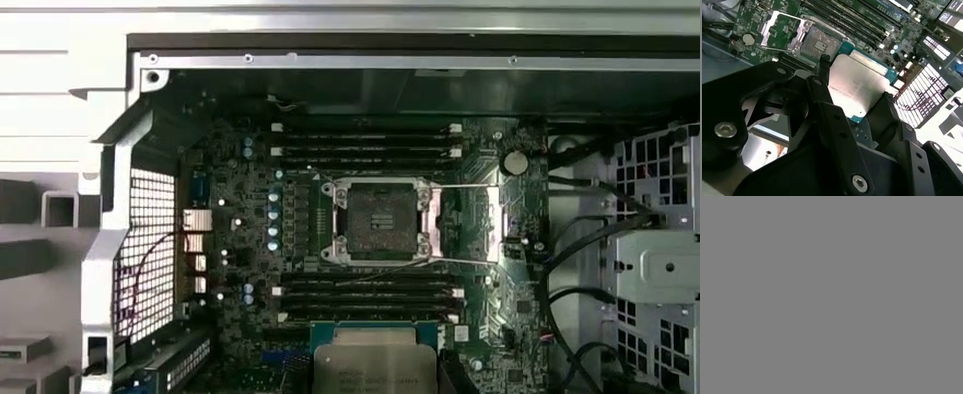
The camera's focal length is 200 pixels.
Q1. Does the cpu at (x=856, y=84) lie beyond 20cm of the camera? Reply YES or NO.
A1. NO.

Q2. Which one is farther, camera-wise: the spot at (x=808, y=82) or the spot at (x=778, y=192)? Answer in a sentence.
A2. The spot at (x=808, y=82), it's more distant.

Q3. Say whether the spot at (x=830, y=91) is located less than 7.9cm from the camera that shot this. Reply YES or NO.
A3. NO.

